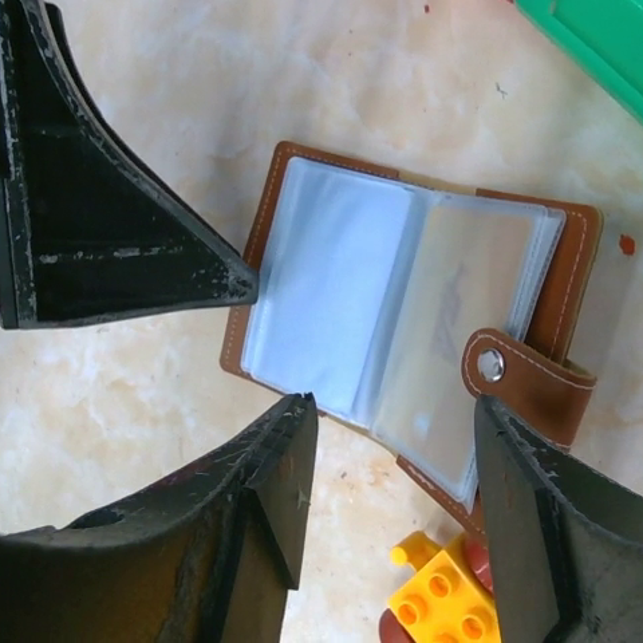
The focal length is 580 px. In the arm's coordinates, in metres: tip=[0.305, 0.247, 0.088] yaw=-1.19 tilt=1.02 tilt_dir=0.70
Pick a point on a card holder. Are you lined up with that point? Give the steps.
Card holder: pixel (541, 385)
Where the gripper would land if lowered vertically: (453, 397)
Gap right in the picture ≈ 0.034 m
Gap up in the picture ≈ 0.006 m
Picture right, in the arm's axes = (cos(yaw), sin(yaw)) = (cos(-1.19), sin(-1.19)) = (0.372, -0.928)
Picture up, in the arm's axes = (-sin(yaw), cos(yaw)) = (0.928, 0.372)
Move = gap right × picture right + gap up × picture up = 0.034 × (0.372, -0.928) + 0.006 × (0.928, 0.372) = (0.018, -0.029) m
New position = tip + move = (0.305, 0.247) + (0.018, -0.029) = (0.323, 0.218) m
Distance to move = √(0.018² + (-0.029)²) = 0.034 m
Lined up (within 0.02 m)? 0.034 ≥ 0.02, so no
